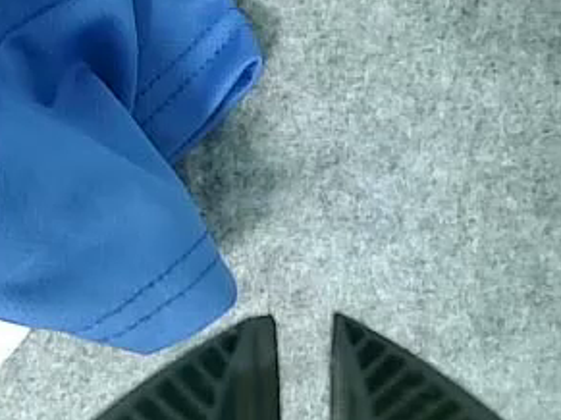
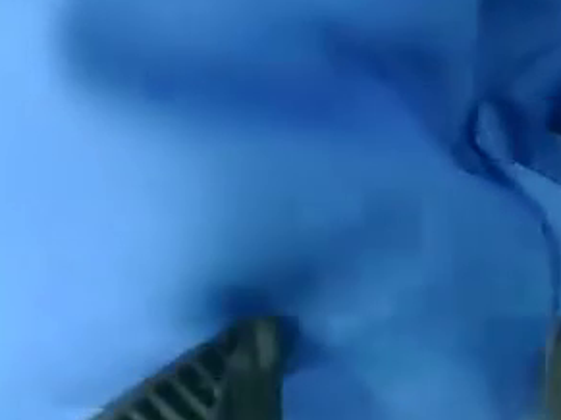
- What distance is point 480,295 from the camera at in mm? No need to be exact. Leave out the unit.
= 125
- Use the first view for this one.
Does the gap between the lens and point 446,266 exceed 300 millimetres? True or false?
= false
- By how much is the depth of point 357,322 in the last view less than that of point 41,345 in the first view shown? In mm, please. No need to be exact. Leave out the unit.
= 128
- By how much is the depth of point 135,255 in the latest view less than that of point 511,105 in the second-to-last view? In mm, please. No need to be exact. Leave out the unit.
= 106
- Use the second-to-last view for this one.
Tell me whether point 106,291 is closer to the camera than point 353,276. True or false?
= true
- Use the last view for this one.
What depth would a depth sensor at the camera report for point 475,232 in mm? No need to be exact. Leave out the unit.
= 124
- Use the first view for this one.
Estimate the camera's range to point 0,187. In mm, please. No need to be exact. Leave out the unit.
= 162
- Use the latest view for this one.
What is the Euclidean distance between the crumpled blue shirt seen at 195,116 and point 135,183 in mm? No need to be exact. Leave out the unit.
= 12
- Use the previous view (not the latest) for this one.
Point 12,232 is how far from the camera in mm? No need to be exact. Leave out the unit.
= 163
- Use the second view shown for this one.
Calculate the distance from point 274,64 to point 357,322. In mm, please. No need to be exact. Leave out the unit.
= 38
